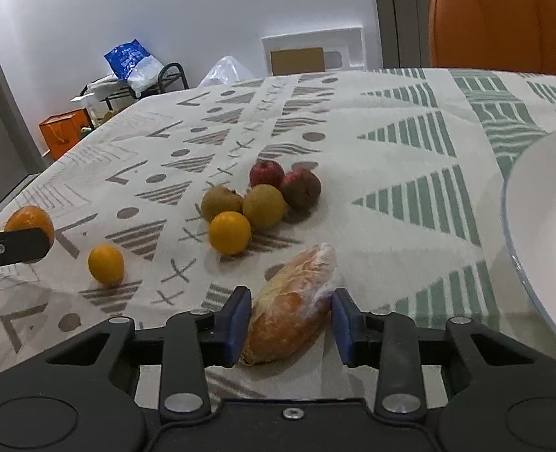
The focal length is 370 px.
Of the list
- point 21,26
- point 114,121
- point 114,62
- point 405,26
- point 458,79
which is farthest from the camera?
point 21,26

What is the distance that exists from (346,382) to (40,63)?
8.934 feet

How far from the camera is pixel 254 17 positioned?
59.81 inches

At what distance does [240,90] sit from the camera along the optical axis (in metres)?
0.44

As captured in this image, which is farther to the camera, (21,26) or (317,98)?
(21,26)

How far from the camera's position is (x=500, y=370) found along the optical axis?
0.06 m

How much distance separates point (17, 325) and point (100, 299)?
0.242 ft

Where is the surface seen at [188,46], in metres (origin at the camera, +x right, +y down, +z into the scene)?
(-0.462, -0.907, 1.696)

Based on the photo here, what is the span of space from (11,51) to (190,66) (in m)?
1.51

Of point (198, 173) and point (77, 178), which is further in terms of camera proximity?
point (77, 178)

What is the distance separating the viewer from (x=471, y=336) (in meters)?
0.08

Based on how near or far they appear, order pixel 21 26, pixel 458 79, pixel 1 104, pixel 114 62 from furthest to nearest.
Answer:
1. pixel 1 104
2. pixel 21 26
3. pixel 114 62
4. pixel 458 79

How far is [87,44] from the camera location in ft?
5.93

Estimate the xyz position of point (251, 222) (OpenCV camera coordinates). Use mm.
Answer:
(-16, -2, 220)

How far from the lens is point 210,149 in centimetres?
32.4

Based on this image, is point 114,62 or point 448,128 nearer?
point 448,128

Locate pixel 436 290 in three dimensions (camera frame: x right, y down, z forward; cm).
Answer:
(7.5, 3.1, 16.4)

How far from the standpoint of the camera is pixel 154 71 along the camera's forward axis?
171.2cm

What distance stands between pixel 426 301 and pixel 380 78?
0.985 ft

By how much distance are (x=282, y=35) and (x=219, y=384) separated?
1643 millimetres

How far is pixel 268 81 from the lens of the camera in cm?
44.3

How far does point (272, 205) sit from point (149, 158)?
180 millimetres

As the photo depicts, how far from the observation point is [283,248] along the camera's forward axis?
21.2 centimetres
